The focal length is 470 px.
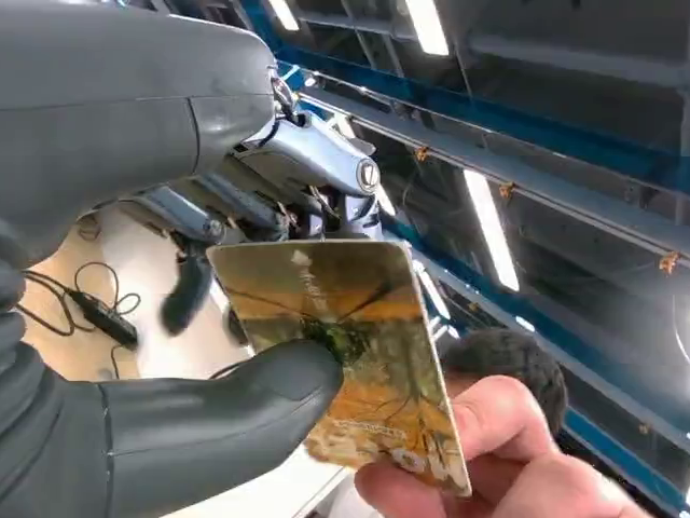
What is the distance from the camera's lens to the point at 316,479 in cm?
54.0

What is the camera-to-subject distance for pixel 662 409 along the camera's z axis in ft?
12.36

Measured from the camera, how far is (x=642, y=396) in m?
3.87

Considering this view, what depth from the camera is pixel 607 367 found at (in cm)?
408.4
